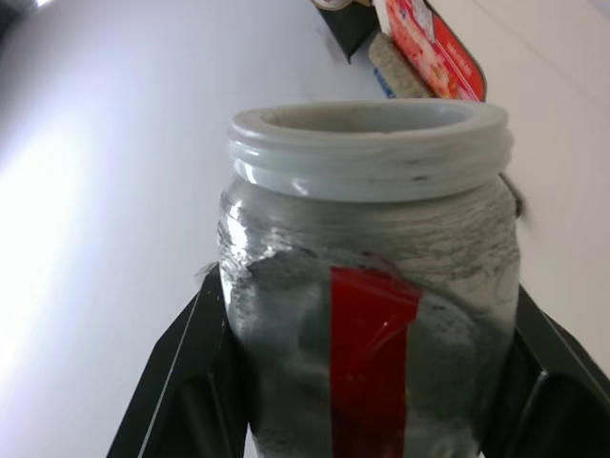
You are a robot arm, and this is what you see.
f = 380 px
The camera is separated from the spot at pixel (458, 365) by 0.059 metres.
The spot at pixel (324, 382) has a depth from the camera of 0.059 metres.
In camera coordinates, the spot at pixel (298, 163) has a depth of 0.056 metres.
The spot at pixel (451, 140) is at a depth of 0.054 metres.
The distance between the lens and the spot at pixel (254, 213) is 0.060 metres.
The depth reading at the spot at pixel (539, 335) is 0.062 metres.
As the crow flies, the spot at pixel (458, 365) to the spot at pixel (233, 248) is 0.041 metres.
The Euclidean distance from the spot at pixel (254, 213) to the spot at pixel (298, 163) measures 0.011 metres.
